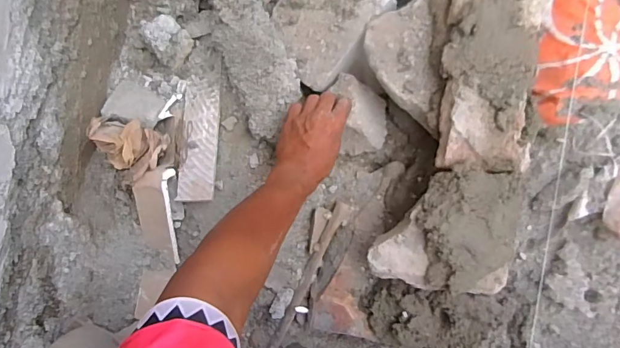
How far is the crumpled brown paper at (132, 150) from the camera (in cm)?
59.9
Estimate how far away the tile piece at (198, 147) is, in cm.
63.7
